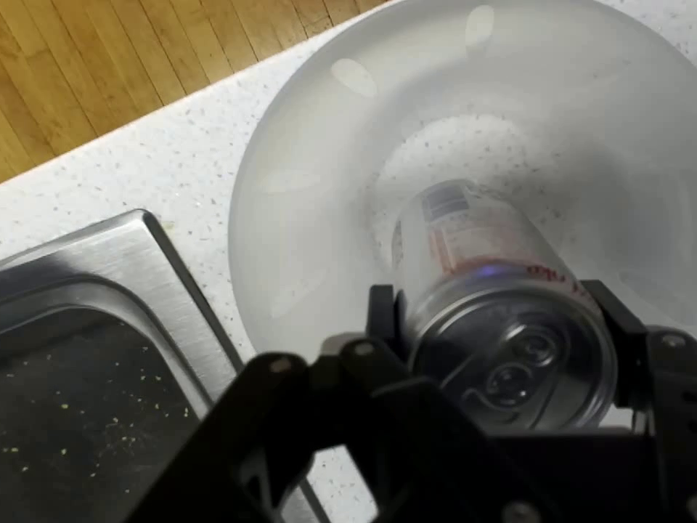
Does the steel sink at 138,264 fall at a range of less than 600 millimetres from the camera? (Y/N) Y
Find the depth of the can at 507,327. No need to be exact. Write numbers in words. One hundred thirty-three millimetres
Can you tell how far the surface at 645,196 is from the camera? No need to be exact. Write numbers in words. Two hundred forty-seven millimetres
Is the distance from the camera to the surface at 460,46 smaller than the distance from the camera to the surface at 640,252? (Y/N) Y
Is the surface at 491,293 more distant from the camera than 50 millimetres? (Y/N) Y
Range to the surface at 65,213? No need to be exact. Write numbers in words. Three hundred eighteen millimetres
